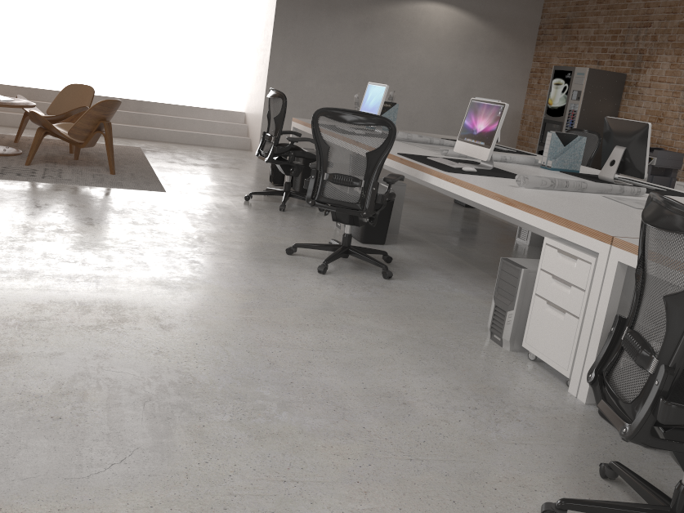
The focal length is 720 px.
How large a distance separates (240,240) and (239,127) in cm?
602

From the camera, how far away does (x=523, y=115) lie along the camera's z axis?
1164 centimetres

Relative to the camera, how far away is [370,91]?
7.12 m

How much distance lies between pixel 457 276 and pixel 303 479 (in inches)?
121

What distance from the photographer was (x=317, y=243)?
5.13 m

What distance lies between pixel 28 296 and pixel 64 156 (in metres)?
4.69

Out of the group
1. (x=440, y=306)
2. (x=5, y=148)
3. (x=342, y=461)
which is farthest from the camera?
(x=5, y=148)

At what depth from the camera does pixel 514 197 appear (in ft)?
13.2

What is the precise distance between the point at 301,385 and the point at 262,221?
3163mm

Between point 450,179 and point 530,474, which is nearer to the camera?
point 530,474

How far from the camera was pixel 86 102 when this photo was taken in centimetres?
850

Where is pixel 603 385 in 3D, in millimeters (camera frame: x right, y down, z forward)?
(837, 414, 2374)

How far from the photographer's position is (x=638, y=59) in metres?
9.36

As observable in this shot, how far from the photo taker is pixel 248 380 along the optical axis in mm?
3051

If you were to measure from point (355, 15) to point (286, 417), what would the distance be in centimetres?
856

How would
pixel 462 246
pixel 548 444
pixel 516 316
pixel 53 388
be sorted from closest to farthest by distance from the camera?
pixel 53 388 → pixel 548 444 → pixel 516 316 → pixel 462 246

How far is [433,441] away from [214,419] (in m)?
0.83

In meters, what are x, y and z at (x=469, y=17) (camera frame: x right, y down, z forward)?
(1.93, -3.62, 10.89)

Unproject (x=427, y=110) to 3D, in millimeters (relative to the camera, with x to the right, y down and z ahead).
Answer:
(1317, -2243, 11090)

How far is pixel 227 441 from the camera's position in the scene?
2545 millimetres

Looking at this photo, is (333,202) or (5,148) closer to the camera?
(333,202)

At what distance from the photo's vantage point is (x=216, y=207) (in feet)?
20.9

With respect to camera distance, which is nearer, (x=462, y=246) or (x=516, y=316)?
(x=516, y=316)
